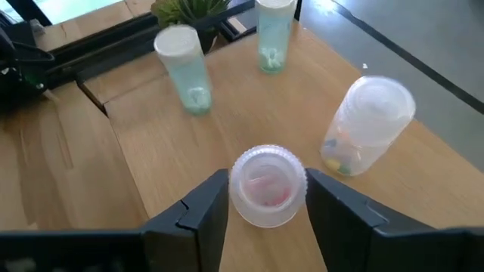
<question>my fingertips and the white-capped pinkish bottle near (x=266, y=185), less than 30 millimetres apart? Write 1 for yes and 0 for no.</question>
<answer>1</answer>
